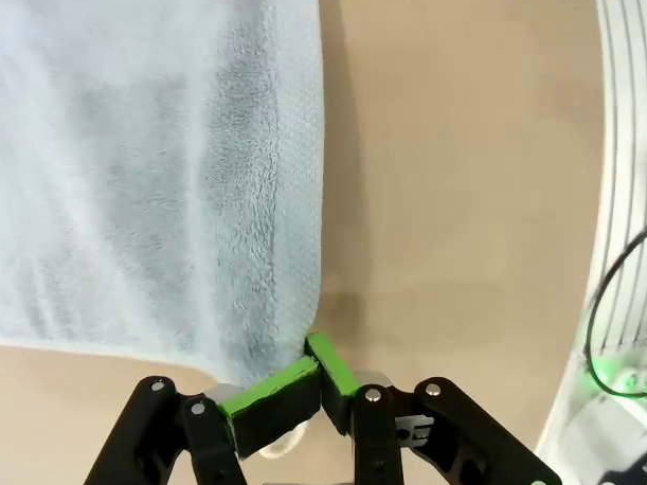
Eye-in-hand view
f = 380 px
Relative to the camera, the blue towel located at (150, 167) sits at a depth of 15.5 centimeters.
The camera depth at point (372, 467) is 7.7 centimeters.
The extra depth of point (18, 144) over point (388, 420) is 5.7 centimeters.
